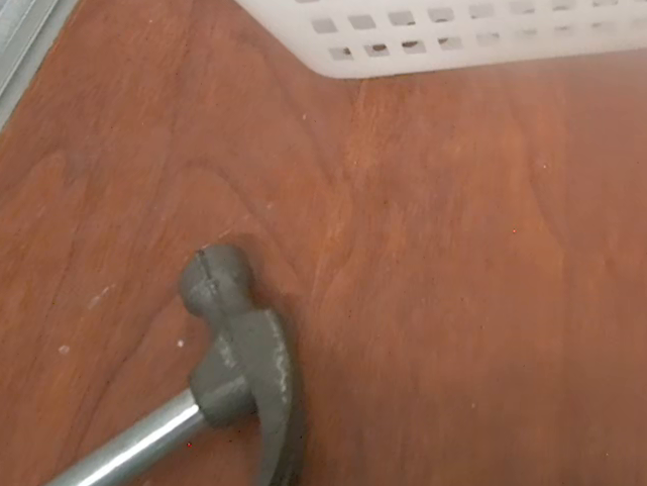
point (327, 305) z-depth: 18.1 centimeters
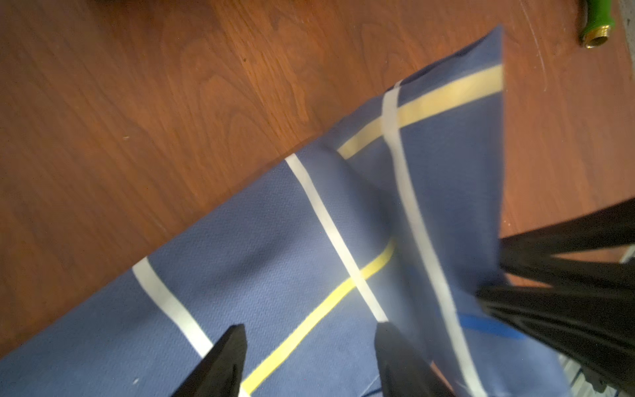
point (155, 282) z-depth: 13.1 centimeters
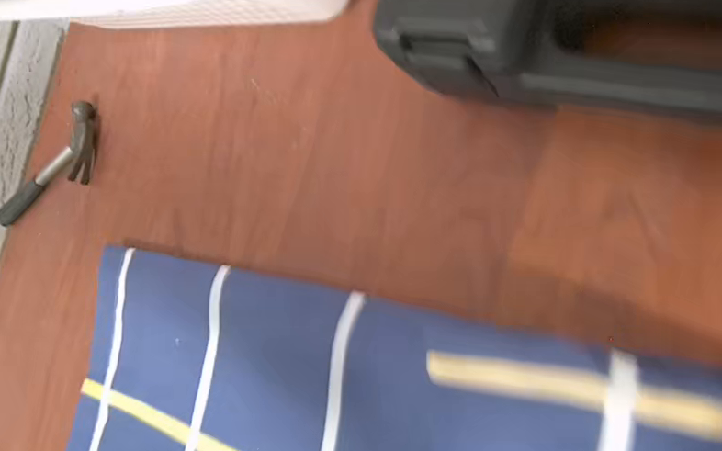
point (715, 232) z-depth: 20.3 centimeters
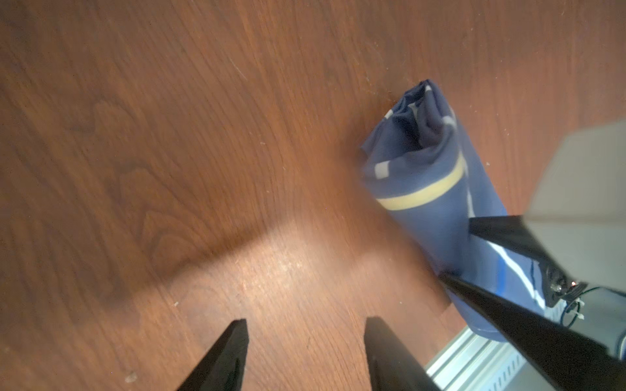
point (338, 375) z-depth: 18.8 centimeters
